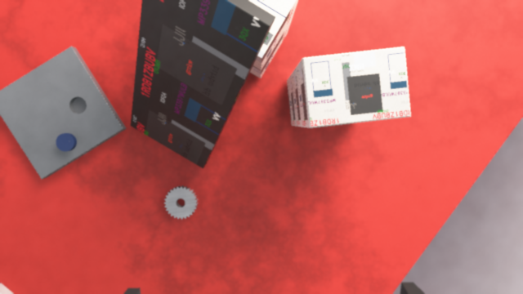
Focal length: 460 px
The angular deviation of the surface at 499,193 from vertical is 0 degrees.
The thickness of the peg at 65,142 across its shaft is 18 mm.
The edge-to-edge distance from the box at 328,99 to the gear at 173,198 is 120 mm.
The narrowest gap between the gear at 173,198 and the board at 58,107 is 77 mm.
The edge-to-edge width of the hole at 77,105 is 17 mm.
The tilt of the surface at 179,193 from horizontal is 2 degrees.
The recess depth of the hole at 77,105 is 8 mm.
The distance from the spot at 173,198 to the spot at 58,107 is 145 mm.
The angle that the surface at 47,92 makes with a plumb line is 90 degrees.
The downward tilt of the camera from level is 87 degrees.
